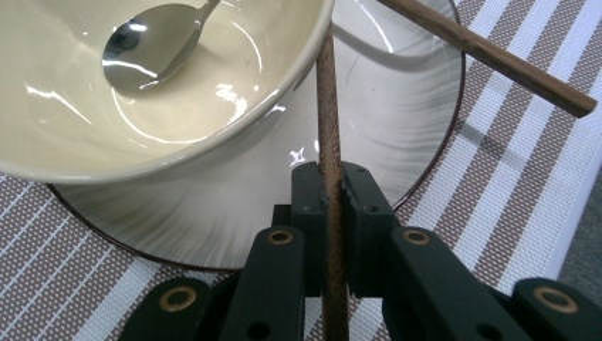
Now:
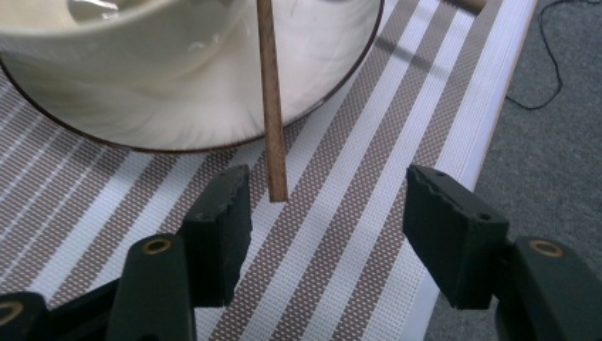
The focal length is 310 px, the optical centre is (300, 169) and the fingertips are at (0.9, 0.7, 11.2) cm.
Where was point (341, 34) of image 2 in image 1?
[405, 114]
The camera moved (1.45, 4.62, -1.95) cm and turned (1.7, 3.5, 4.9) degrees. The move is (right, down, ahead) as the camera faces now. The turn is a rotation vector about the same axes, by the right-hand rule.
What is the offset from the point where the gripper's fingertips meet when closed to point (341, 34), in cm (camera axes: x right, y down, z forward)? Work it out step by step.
In image 1: (405, 114)
Lens distortion: small
With the camera's turn undone = (405, 114) rotated by (-1.7, -3.5, -4.9) degrees = (379, 117)
Disparity in y = 117 − 34 = 83 px
Pixels from centre = 117 − 169 = -52 px
Depth = (focal length × move down − pixels from centre × move ahead) ÷ disparity = (310 × 4.62 − (-52) × (-1.95)) ÷ 83 = (1432.2 − 101.4) ÷ 83 = 1330.8 ÷ 83 = 16.0 cm
Right of the camera = (x − centre x) × depth ÷ focal length = (341 − 300) × 16.0 ÷ 310 = 2.1 cm
Down from the camera = (y − centre y) × depth ÷ focal length = (34 − 169) × 16.0 ÷ 310 = -7.0 cm
From the fingertips = (right, down, depth) − fingertips = (2.1, -7.0, 16.0) − (0.9, 0.7, 11.2) = (1.2, -7.7, 4.8) cm
If I closed now, would that point be between the fingertips? no
